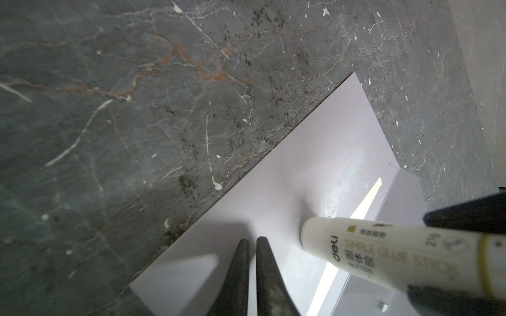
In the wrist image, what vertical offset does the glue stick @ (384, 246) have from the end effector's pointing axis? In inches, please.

Shift 0.9 in up to line up.

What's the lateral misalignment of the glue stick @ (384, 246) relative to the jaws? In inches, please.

Close to 2.1 in to the right.

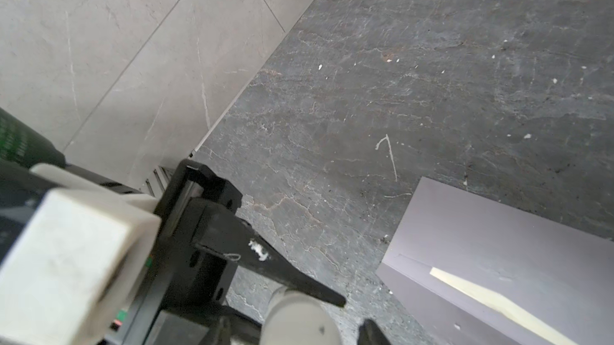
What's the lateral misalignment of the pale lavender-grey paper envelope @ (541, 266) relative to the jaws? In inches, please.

Close to 9.1 in to the right.

